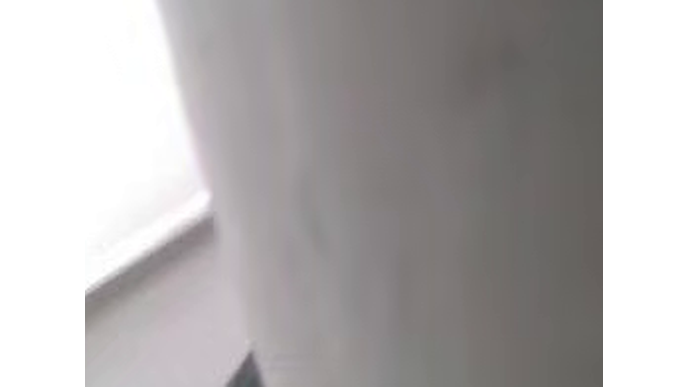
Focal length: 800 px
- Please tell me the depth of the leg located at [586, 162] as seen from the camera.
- 4.7 centimeters
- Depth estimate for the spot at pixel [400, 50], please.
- 5.0 centimeters
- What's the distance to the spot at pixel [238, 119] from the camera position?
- 5.6 centimeters
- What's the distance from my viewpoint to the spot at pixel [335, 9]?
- 5.1 centimeters
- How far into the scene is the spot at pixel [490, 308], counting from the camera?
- 5.4 centimeters
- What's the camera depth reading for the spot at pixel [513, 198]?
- 4.9 centimeters
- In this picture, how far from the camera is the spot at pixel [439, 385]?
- 5.6 centimeters
